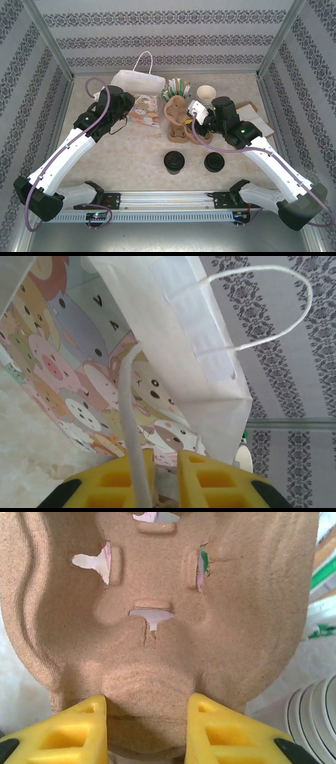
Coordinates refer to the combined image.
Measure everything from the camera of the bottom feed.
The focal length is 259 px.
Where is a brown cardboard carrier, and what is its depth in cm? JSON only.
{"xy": [152, 577], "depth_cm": 12.4}
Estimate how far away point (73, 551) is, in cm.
10.1
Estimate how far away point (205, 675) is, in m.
0.094
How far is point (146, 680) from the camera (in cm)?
8.8
